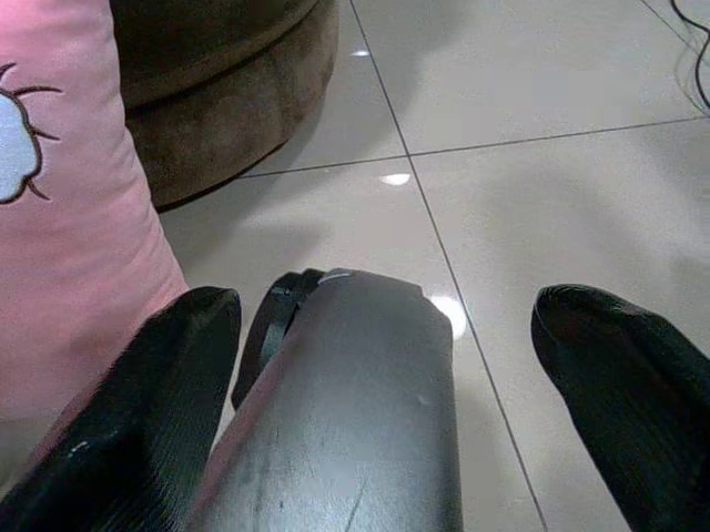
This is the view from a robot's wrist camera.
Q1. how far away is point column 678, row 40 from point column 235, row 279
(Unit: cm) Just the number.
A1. 87.8

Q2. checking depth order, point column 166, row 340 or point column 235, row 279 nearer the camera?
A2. point column 166, row 340

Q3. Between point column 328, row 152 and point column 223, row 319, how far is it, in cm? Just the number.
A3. 59.2

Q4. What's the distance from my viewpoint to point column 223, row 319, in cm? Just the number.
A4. 9.2

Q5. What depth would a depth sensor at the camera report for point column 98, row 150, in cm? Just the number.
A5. 29.0

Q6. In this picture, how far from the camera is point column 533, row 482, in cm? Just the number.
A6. 43.1

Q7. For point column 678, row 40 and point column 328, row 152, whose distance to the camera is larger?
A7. point column 678, row 40

